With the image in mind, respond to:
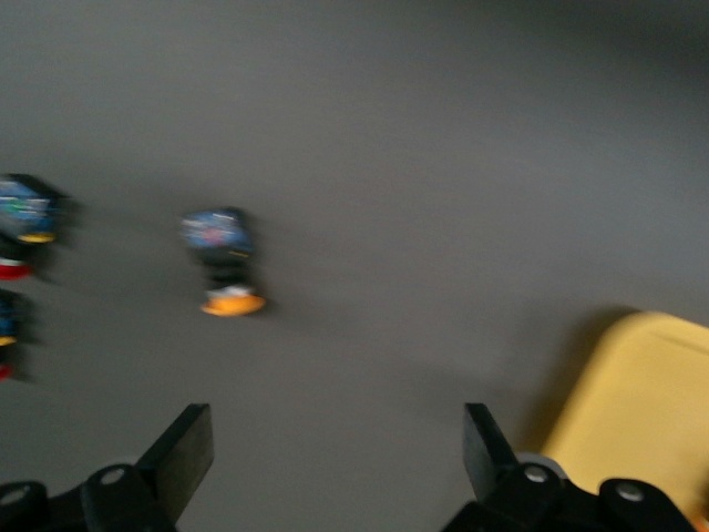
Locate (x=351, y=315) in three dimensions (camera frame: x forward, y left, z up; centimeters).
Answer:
(34.9, 0.5, -3.9)

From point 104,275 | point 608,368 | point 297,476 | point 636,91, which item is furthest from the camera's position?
point 297,476

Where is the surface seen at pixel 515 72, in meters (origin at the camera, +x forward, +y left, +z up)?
(0.298, -0.111, 0.137)

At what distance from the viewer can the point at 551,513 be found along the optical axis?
9.2cm

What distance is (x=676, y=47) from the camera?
290mm

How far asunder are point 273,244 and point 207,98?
0.12 metres

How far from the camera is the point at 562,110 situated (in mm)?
303

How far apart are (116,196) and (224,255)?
10.4 cm

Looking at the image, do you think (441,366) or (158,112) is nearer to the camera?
(158,112)

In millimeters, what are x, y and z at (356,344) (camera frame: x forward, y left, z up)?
(355, 1, -63)

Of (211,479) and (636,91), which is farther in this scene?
(211,479)

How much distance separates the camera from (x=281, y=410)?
14.74 inches

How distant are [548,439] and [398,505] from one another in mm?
149

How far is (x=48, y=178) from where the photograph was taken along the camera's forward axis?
333 mm

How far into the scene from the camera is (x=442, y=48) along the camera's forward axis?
29.6cm

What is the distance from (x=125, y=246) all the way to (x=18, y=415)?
200mm

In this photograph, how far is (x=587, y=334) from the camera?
34.3 centimetres

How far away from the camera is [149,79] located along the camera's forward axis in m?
0.31

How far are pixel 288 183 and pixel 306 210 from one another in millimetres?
24

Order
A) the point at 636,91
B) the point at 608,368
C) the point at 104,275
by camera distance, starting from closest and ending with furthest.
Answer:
the point at 636,91 < the point at 608,368 < the point at 104,275

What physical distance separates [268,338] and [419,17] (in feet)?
0.88

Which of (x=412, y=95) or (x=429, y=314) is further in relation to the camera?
(x=429, y=314)

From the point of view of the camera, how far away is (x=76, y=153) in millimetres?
327
